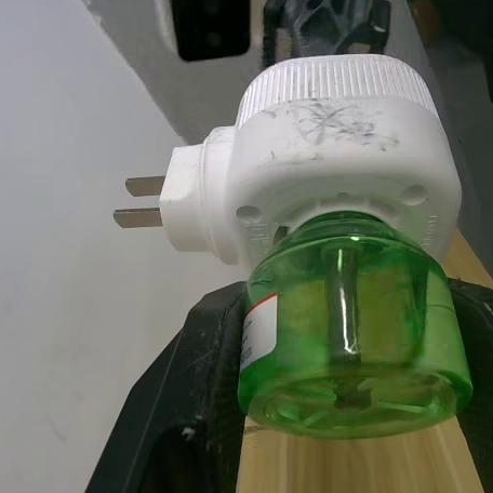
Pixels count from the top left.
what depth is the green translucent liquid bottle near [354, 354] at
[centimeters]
6.1 cm
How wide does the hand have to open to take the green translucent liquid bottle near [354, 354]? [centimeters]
3.6 cm
